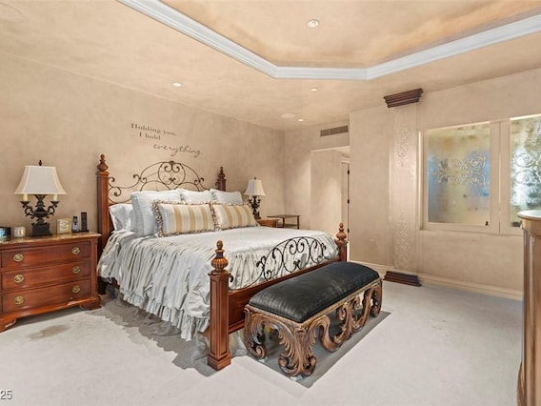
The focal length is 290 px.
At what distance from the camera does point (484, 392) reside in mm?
1787

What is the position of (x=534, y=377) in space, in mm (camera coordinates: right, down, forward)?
(1141, 756, 1292)

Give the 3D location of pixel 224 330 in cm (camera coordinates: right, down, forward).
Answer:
(-32, 88, 200)

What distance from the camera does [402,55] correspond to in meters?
3.24

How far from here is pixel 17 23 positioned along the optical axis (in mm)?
2335

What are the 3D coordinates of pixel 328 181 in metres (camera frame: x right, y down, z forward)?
(1.28, -0.48, 6.56)

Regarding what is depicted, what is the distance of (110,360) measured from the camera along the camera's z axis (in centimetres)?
205

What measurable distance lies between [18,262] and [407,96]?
4.74m

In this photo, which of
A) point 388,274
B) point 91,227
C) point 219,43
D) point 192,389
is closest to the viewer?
point 192,389

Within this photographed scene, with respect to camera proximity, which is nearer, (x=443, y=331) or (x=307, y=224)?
(x=443, y=331)

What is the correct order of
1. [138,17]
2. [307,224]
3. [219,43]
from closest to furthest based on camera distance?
1. [138,17]
2. [219,43]
3. [307,224]

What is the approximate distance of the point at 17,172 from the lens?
2.87 m

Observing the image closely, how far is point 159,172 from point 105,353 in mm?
2470

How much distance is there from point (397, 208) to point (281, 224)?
233cm

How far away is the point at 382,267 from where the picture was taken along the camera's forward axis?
14.7 ft

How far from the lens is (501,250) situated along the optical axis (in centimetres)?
355

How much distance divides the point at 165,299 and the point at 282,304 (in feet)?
3.37

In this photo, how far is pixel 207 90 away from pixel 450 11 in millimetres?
2684

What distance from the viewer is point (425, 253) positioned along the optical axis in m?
4.07

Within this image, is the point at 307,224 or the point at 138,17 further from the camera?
the point at 307,224

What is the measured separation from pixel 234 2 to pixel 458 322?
11.4ft

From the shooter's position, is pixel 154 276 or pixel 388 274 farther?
pixel 388 274

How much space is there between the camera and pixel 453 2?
8.22 feet
